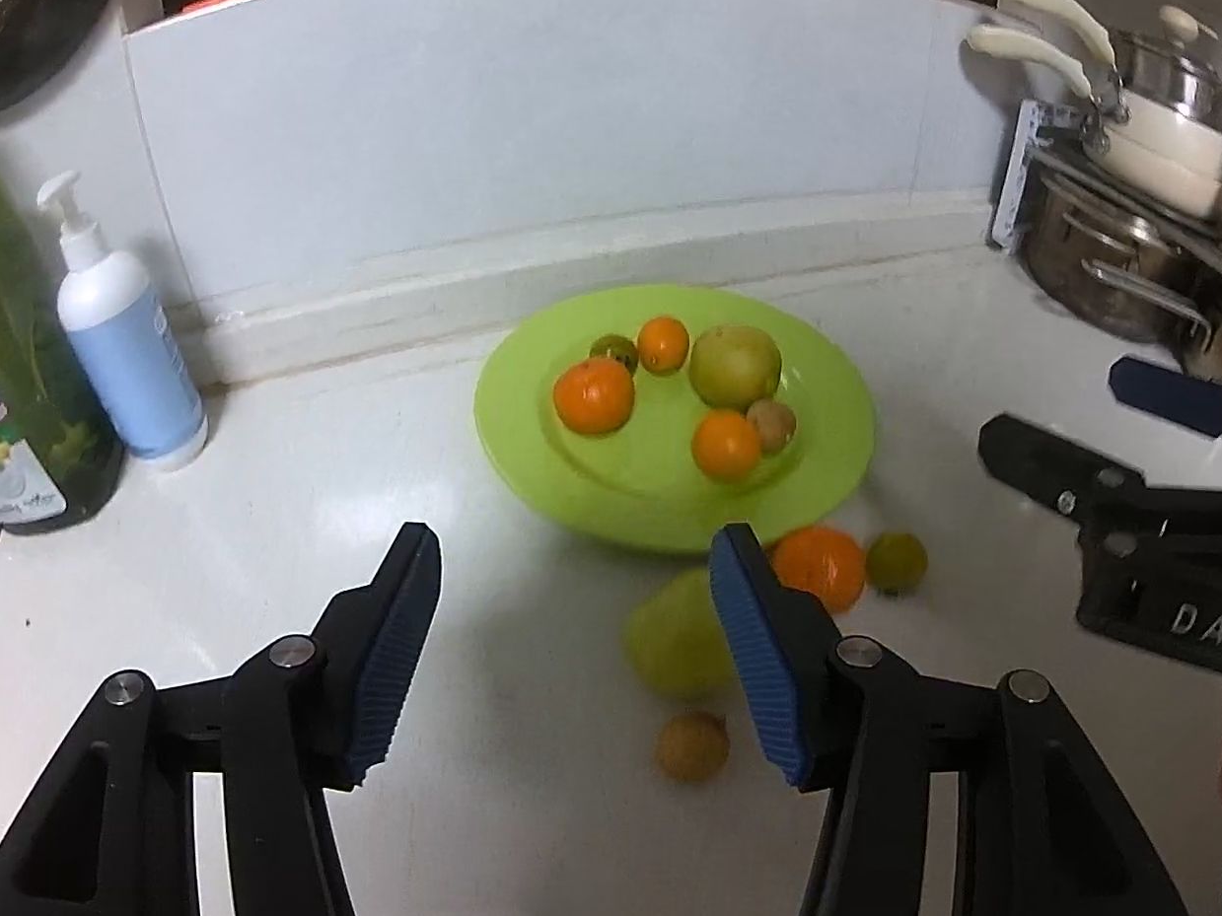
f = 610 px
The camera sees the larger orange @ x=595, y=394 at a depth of 0.307 m.
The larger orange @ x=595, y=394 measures 0.042 m across.
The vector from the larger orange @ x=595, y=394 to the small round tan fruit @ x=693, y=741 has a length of 0.177 m.
